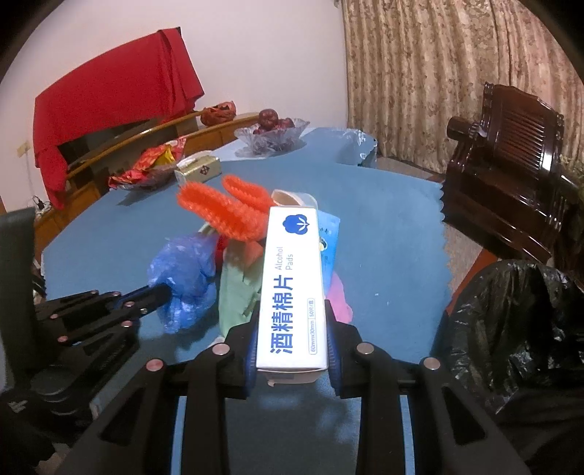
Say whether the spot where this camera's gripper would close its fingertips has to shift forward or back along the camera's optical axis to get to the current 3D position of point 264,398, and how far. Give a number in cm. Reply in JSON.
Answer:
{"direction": "forward", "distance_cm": 3.3}

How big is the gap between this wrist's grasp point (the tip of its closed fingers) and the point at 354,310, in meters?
0.12

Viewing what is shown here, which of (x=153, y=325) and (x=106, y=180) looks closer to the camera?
(x=153, y=325)

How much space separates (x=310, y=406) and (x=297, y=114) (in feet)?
7.53

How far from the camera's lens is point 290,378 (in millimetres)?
95

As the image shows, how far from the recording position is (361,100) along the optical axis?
78.86 inches

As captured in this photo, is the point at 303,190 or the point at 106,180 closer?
the point at 303,190

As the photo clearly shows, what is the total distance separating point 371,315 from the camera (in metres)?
0.21

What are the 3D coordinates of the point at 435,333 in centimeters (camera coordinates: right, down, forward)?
(14.8, 8.6, 18.5)

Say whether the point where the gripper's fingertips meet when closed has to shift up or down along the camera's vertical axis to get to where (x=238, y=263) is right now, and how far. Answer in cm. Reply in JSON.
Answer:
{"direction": "up", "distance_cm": 2.2}

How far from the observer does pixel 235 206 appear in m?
0.18

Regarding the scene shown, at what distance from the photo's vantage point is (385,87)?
167.6 cm

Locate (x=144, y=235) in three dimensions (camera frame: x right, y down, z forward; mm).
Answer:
(-313, -28, 403)

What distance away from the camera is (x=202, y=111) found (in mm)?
1195

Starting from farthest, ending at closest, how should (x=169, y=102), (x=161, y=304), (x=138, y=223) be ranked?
(x=169, y=102) > (x=138, y=223) > (x=161, y=304)

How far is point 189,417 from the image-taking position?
0.04 metres

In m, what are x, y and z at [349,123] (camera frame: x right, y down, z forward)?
(0.678, -1.492, 2.308)

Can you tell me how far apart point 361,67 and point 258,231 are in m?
2.60

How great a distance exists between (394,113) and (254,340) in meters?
2.42

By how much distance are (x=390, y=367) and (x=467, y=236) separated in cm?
136.2

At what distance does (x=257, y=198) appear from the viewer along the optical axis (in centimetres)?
22.4

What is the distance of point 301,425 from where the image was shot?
0.14 m

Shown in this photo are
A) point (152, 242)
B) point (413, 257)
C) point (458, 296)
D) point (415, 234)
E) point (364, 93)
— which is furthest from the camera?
point (364, 93)

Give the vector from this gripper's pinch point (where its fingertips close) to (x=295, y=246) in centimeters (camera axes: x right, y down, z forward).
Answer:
(0.1, -3.8, -0.5)

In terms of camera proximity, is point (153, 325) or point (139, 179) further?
point (139, 179)

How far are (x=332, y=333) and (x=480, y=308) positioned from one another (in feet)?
0.63

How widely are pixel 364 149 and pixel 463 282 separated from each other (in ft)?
2.47
